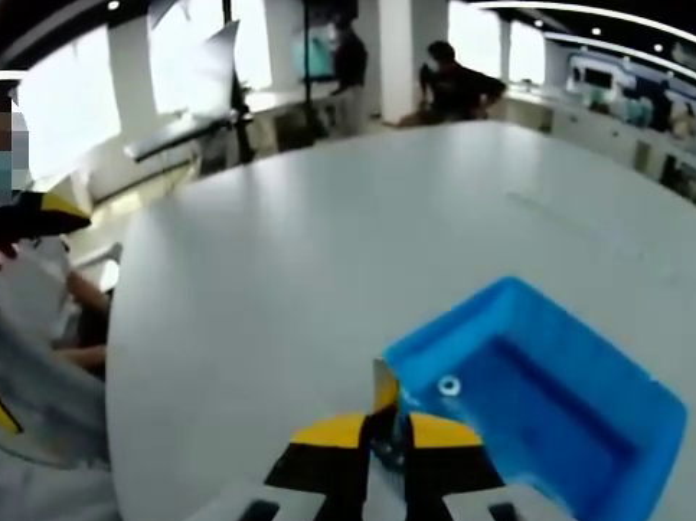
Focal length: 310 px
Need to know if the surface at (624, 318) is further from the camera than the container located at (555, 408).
Yes

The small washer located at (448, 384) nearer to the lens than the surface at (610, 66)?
Yes

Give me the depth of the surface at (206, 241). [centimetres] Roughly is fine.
Approx. 38 cm

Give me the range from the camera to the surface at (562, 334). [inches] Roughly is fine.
Approx. 6 in

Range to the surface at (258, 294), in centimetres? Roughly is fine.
Approx. 29 cm

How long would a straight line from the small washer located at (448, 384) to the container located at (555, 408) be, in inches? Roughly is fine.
Approx. 3 in

